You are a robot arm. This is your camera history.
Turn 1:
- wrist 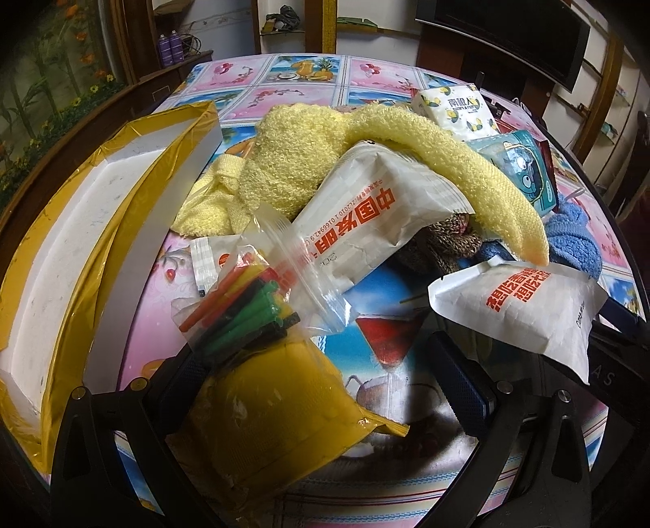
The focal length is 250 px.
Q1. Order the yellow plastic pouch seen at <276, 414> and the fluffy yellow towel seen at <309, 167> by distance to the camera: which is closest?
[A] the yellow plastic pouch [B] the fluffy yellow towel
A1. A

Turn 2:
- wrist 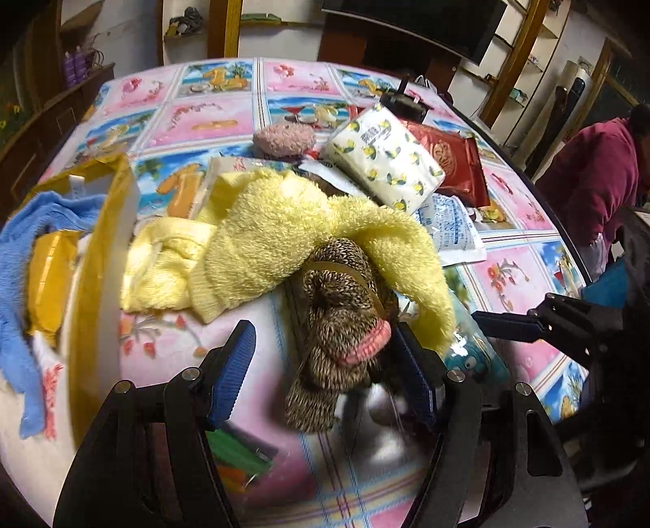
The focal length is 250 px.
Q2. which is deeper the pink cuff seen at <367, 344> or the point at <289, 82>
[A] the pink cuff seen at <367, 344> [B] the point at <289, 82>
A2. B

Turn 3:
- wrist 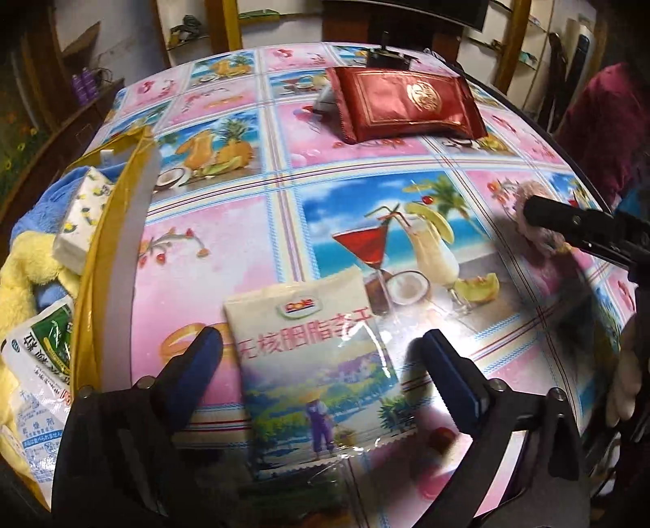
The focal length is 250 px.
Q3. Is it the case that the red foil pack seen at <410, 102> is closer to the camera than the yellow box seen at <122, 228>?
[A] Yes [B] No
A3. B

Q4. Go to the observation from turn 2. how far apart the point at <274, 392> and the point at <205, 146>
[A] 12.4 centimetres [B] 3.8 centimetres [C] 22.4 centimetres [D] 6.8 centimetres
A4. C

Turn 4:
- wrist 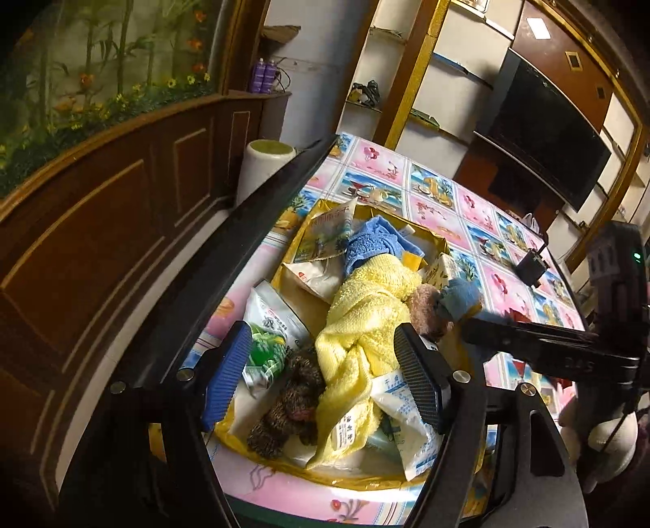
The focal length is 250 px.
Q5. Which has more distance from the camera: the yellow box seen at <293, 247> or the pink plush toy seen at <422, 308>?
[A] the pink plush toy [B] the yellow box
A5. B

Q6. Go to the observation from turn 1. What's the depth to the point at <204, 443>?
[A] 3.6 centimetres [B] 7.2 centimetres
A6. B

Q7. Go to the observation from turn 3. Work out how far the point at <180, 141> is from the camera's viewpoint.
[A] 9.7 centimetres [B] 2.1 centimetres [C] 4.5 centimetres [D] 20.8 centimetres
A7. D

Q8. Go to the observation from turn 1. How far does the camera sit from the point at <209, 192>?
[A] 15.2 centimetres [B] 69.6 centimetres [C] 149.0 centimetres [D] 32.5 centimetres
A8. A

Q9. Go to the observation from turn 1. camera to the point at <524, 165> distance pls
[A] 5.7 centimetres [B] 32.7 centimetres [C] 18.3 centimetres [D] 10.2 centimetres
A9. D

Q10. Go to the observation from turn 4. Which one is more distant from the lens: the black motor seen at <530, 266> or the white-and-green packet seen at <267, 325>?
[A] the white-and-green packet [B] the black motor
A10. B

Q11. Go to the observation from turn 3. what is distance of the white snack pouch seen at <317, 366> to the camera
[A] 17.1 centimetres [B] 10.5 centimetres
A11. B

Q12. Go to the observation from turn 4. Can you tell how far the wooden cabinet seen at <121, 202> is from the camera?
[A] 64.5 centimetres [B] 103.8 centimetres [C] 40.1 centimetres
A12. A

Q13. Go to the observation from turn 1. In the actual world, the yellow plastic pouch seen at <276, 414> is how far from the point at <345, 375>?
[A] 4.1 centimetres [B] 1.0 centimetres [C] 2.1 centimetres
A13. A

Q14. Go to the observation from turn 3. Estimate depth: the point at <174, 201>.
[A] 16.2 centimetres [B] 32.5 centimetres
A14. A

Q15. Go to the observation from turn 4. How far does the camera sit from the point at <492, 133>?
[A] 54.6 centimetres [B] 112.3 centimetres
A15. B

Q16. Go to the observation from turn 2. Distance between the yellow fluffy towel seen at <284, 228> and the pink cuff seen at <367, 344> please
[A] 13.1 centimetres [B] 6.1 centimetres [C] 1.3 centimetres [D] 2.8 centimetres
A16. B

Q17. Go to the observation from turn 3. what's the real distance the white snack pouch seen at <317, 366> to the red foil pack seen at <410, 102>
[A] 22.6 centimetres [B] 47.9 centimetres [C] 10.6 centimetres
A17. A

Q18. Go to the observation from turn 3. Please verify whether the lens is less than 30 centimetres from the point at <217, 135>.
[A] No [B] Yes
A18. B

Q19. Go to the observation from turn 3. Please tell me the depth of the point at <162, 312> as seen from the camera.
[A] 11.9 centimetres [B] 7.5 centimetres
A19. A

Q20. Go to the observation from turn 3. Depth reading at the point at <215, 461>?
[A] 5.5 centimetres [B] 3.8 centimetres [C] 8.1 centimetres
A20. C

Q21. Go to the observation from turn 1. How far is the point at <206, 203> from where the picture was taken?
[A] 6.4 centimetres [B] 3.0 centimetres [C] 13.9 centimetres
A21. C

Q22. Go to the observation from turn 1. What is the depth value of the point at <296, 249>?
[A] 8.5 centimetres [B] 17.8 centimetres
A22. A

